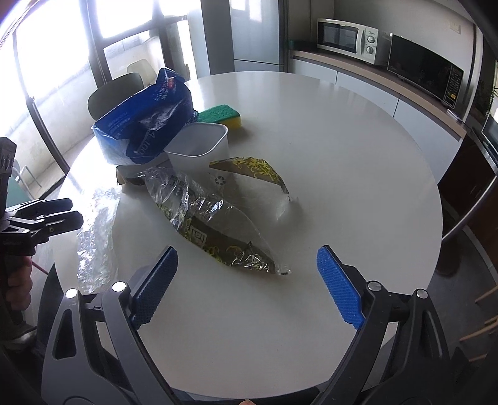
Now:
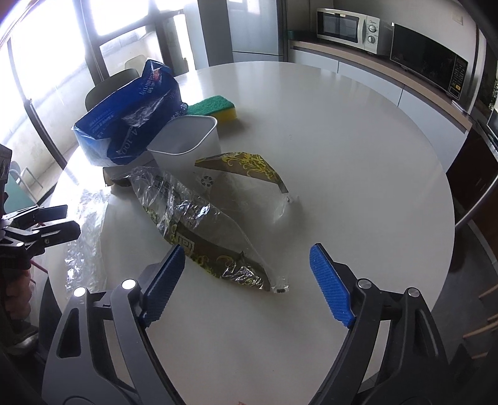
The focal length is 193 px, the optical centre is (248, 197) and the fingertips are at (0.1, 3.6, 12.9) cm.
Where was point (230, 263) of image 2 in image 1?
[239, 252]
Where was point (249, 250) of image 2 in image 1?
[257, 239]
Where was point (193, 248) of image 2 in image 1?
[205, 239]
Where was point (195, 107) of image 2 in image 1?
[203, 114]
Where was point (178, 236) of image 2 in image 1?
[192, 229]
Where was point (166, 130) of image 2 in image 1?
[181, 134]
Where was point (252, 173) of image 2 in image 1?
[258, 175]
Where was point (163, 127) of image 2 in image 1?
[178, 131]
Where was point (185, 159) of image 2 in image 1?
[200, 162]
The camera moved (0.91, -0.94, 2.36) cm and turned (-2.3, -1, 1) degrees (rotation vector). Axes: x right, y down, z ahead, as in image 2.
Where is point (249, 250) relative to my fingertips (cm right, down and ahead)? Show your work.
Match in image 1: (257, 239)
Lens distortion: small
Without the rotation = (257, 239) rotated by (2.3, 1, -1) degrees = (261, 231)
Parallax in y = 231 − 250 = -19 px
Pixels from centre = 231 − 197 = 34 px
Depth = (focal length × move down − pixels from centre × move ahead) / parallax = (193 × (-0.94) − 34 × 2.36) / (-19) = (-181.42 − 80.24) / (-19) = -261.66 / (-19) = 13.8 cm
Right of the camera = (x − centre x) × depth / focal length = (249 − 248) × 13.8 / 193 = 0.1 cm
Down from the camera = (y − centre y) × depth / focal length = (250 − 197) × 13.8 / 193 = 3.8 cm
From the fingertips = (right, down, depth) − fingertips = (0.1, 3.8, 13.8) − (0.1, 3.6, 12.9) = (0.0, 0.2, 0.9) cm
Between the fingers? maybe
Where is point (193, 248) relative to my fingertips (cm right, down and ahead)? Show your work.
Match in image 1: (205, 239)
Lens distortion: small
Without the rotation = (205, 239) rotated by (2.3, 1, -1) degrees = (210, 232)
Parallax in x = 210 − 193 = 17 px
Pixels from centre = 210 − 248 = -38 px
Depth = (focal length × move right − pixels from centre × move ahead) / parallax = (193 × 0.91 − (-38) × 2.36) / 17 = (175.63 − (-89.68)) / 17 = 265.31 / 17 = 15.6 cm
Right of the camera ≈ -4.7 cm
Down from the camera ≈ 4.4 cm
From the fingertips = (right, down, depth) − fingertips = (-4.7, 4.4, 15.6) − (0.1, 3.6, 12.9) = (-4.8, 0.8, 2.7) cm
Between the fingers? no
